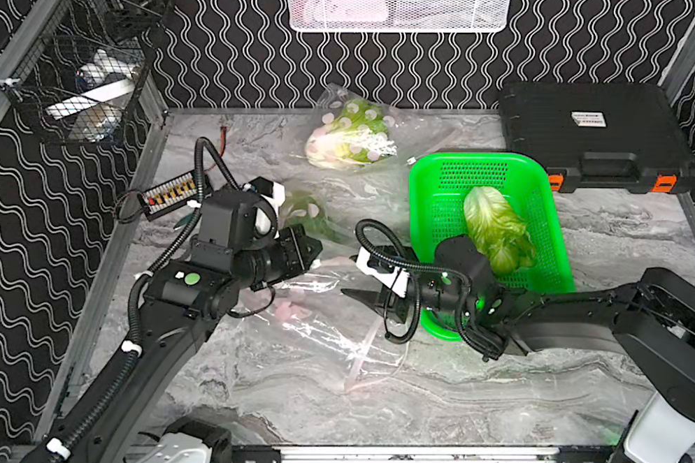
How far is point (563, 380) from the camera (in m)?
0.85
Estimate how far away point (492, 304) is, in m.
0.70
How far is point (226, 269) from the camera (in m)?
0.60
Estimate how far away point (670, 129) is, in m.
1.10
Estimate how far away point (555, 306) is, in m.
0.60
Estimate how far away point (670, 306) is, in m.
0.53
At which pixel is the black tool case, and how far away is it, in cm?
(588, 137), 110.4 cm
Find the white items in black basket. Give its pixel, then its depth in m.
(104, 84), 0.765 m
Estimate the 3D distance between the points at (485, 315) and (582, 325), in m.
0.17
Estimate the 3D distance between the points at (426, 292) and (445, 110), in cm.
63.2
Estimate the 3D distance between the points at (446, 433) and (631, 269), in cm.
45.3
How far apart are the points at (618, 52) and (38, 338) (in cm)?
123.9
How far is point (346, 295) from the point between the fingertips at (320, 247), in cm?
8.2
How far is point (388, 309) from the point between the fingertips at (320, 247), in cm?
14.2
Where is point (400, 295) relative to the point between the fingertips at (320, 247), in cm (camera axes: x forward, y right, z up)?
-6.1, 11.9, -5.9
